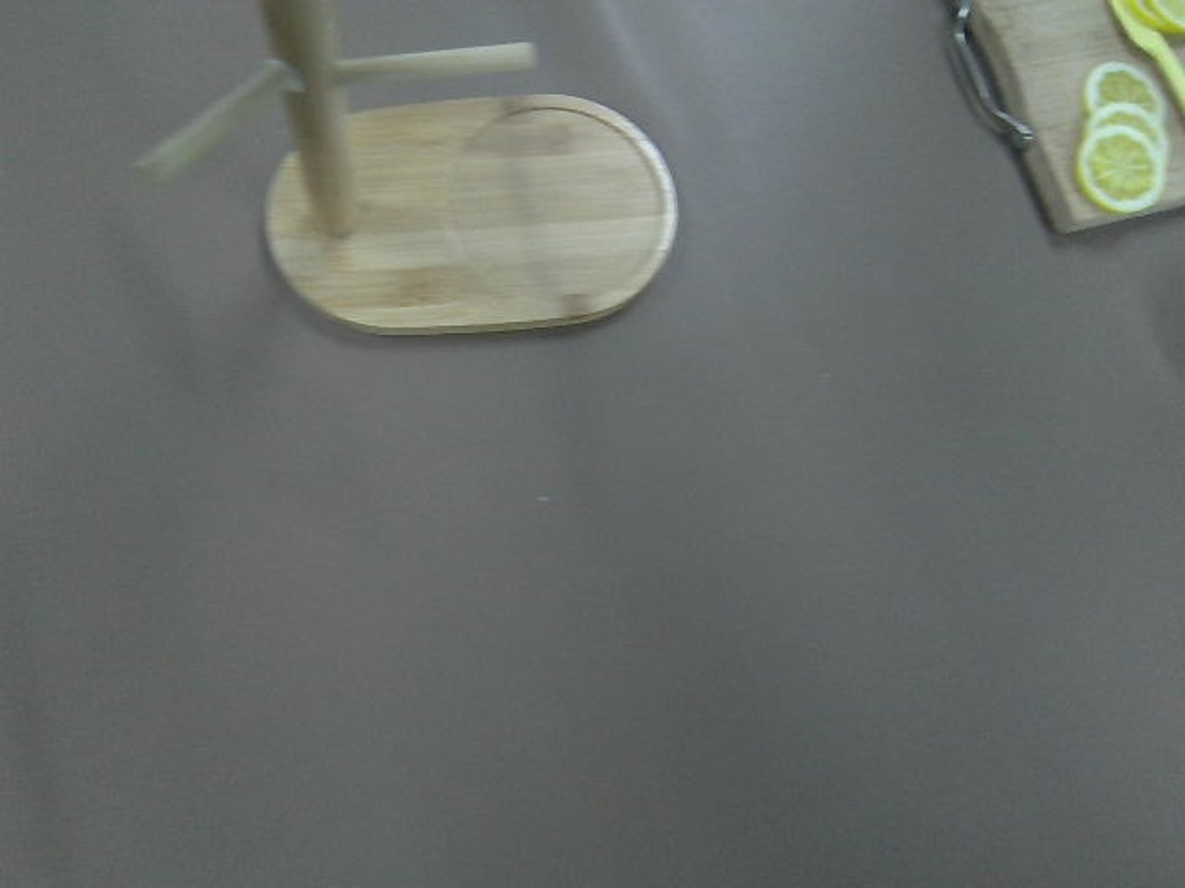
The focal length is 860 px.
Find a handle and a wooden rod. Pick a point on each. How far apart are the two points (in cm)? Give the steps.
Handle: at (1019, 130), depth ≈ 54.2 cm
Wooden rod: at (302, 28), depth ≈ 30.6 cm
Gap across the image ≈ 37.5 cm
Depth gap = 54.2 - 30.6 = 23.6 cm
Straight-line distance = √(gap across the image² + depth gap²) = √(37.5² + 23.6²) = 44.3 cm
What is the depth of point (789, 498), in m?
0.46
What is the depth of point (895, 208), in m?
0.52
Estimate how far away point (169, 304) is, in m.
0.43
